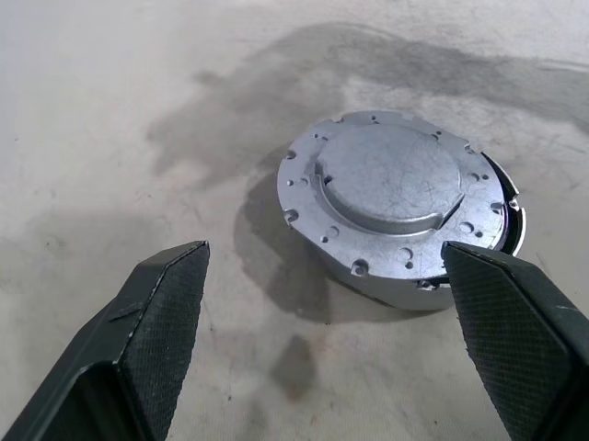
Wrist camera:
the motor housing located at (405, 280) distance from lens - 0.129 meters.
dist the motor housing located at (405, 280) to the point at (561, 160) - 0.133 meters.
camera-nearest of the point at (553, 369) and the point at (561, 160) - The point at (553, 369).
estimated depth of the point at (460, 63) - 0.245 meters.
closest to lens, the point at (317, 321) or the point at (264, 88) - The point at (317, 321).
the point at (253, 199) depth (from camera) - 0.183 meters.
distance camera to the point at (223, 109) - 0.217 meters.
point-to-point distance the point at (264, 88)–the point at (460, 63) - 0.135 meters.
